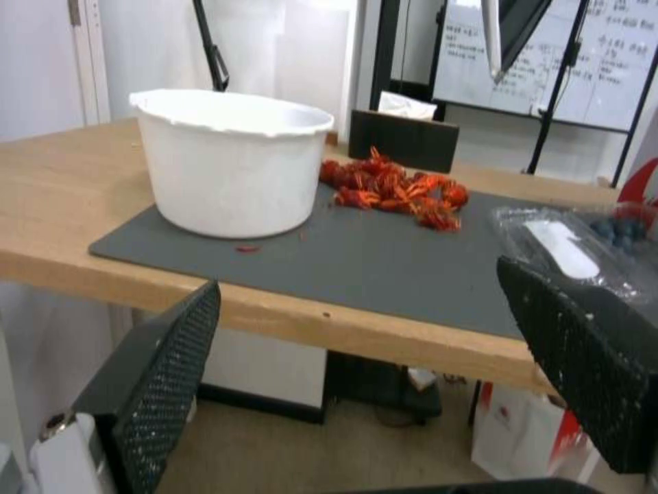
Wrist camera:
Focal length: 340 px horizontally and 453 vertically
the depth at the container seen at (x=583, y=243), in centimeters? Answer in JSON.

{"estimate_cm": 39.6}

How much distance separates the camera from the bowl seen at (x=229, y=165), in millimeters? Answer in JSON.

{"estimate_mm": 304}

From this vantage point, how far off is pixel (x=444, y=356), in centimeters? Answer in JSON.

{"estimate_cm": 25.7}

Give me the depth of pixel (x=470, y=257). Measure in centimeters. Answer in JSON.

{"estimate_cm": 38.4}

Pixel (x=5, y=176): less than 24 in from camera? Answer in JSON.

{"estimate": true}

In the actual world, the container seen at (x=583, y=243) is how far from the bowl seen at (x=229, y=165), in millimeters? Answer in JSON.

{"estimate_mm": 409}

